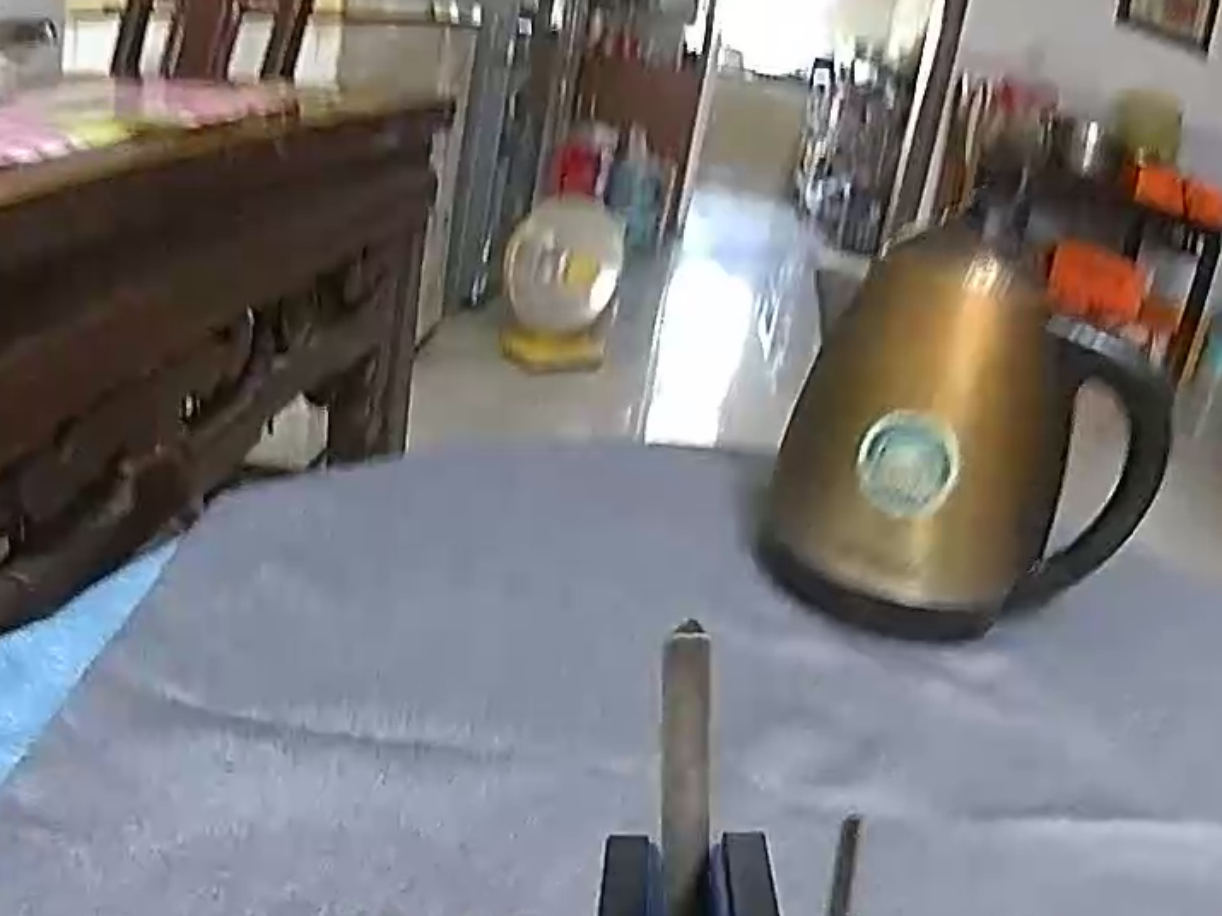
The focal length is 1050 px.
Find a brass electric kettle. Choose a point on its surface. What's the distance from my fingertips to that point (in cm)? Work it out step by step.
Where the fingertips would meet: pixel (664, 869), depth ≈ 13.1 cm
Brass electric kettle: pixel (920, 467), depth ≈ 52.3 cm
Ahead = object depth - fingertip depth = 52.3 - 13.1 = 39.2 cm
Right of the fingertips ≈ 13.0 cm
Down from the fingertips ≈ -10.1 cm
Distance = √(ahead² + right² + down²) = √(39.2² + 13.0² + (-10.1)²) = 42.5 cm
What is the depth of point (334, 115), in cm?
64.7
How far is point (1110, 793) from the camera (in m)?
0.47
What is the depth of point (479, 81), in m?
2.55
